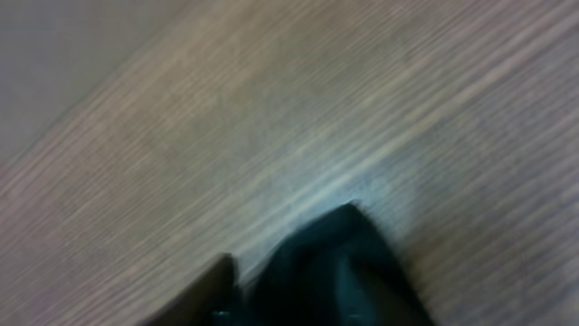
true distance the surface at x=519, y=16 to the surface at x=19, y=77 ... 285 millimeters
the surface at x=37, y=66 camera depth ... 190 millimeters
the surface at x=519, y=16 depth value ... 131 millimeters
estimated depth of the surface at x=421, y=165 ... 129 millimeters
